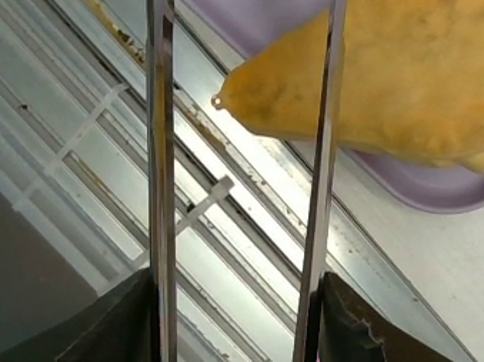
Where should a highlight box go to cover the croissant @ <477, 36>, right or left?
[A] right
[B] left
A

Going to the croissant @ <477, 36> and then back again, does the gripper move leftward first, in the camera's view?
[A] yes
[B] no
B

